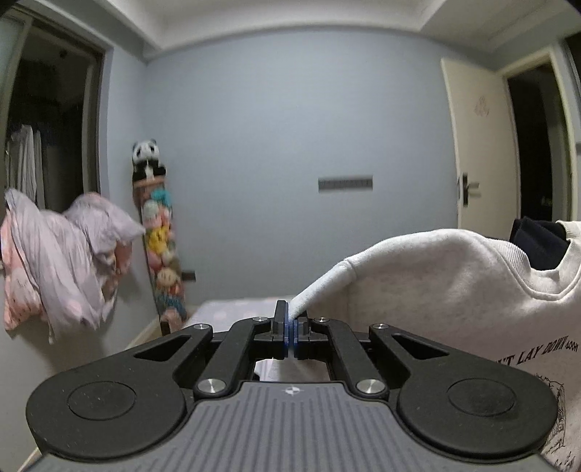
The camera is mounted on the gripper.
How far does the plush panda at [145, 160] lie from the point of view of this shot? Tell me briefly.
5.9 ft.
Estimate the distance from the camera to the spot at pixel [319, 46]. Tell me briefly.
Maybe 5.8 ft.
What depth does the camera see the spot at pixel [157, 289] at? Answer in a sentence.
It's 6.5 ft away.
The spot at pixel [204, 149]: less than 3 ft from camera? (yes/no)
No.
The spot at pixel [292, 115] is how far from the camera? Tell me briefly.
Somewhere near 6.2 ft.
